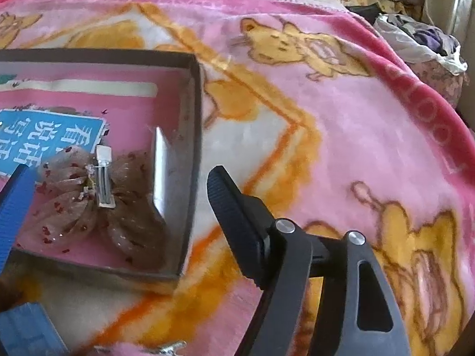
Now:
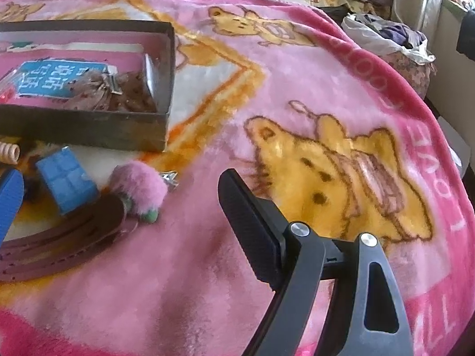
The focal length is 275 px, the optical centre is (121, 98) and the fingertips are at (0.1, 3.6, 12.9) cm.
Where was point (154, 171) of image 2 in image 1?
out of view
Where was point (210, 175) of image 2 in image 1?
[234, 341]
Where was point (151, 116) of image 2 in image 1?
[155, 278]
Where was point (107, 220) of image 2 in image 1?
out of view
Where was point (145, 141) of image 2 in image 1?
[147, 290]
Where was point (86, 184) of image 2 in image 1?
out of view
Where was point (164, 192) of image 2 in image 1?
out of view
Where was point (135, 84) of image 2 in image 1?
[138, 184]
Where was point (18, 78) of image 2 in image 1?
out of view
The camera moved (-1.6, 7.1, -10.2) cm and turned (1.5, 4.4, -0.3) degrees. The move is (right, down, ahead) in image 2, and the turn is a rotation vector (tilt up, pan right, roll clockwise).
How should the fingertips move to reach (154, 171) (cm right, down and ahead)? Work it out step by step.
Same point in image 1: out of view, so can't triangulate
Depth by eye ~ 17.5 cm
Right of the camera ~ 2.2 cm
Down from the camera ~ 4.8 cm
Offset = (right, down, depth) - fingertips = (2.2, 4.8, 17.5) - (0.1, 3.6, 12.9) = (2.1, 1.2, 4.6) cm
If I closed now, would that point be between the fingertips? no
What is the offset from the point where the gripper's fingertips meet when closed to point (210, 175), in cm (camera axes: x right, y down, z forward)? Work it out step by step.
Same point in image 1: (234, 341)
Lens distortion: too large to triangulate
Depth by eye ~ 19.6 cm
Right of the camera ~ 6.8 cm
Down from the camera ~ 5.9 cm
Offset = (right, down, depth) - fingertips = (6.8, 5.9, 19.6) - (0.1, 3.6, 12.9) = (6.7, 2.3, 6.7) cm
If I closed now, would that point be between the fingertips? no
